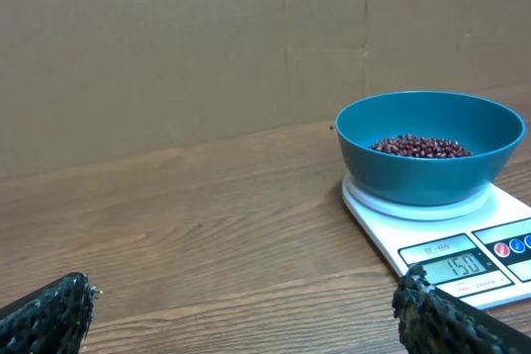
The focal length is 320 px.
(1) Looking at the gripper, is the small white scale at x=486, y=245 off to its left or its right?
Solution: right
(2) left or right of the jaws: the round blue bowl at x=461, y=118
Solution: right
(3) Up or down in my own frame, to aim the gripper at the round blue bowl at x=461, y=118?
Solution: down
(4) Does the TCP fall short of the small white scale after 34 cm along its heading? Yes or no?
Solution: no
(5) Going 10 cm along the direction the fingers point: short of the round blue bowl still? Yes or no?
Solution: yes
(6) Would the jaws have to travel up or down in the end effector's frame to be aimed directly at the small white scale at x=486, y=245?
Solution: down
